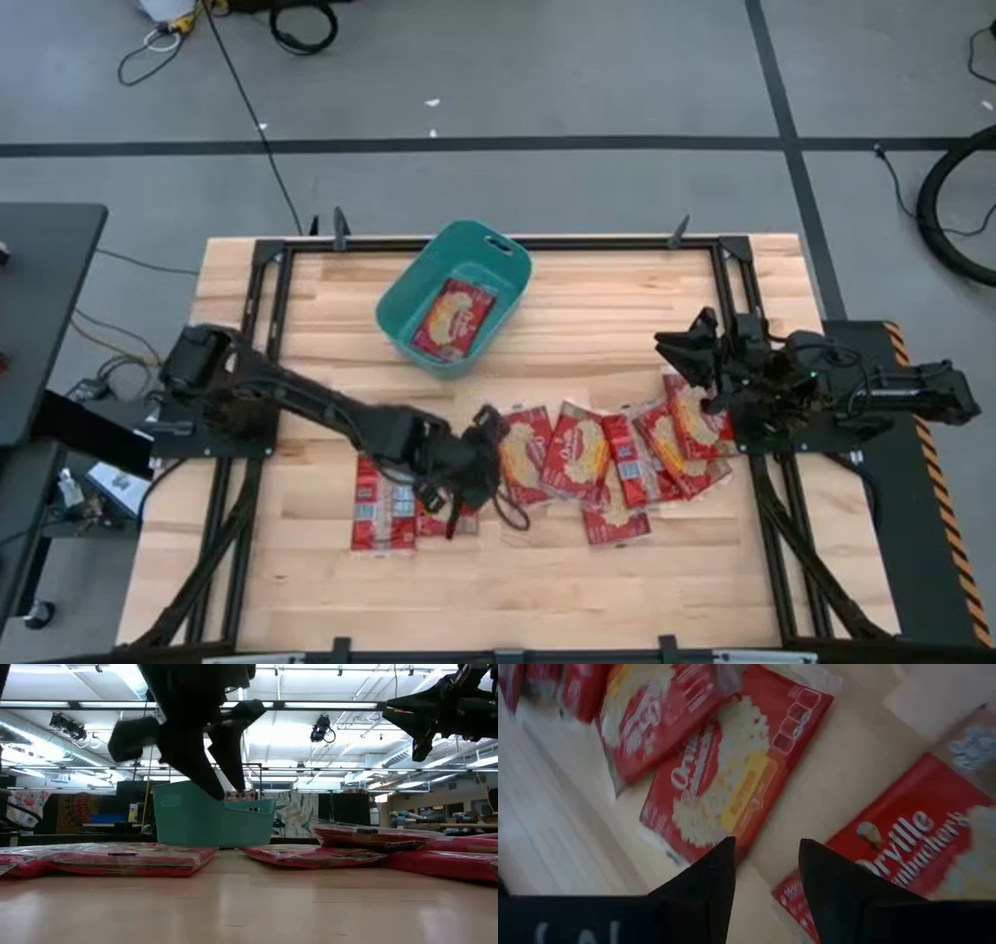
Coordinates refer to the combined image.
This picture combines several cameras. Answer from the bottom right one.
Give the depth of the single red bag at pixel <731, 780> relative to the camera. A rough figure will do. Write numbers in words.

Eighteen centimetres

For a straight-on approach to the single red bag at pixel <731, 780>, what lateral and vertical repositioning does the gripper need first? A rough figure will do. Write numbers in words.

Two centimetres to the left / one centimetre up

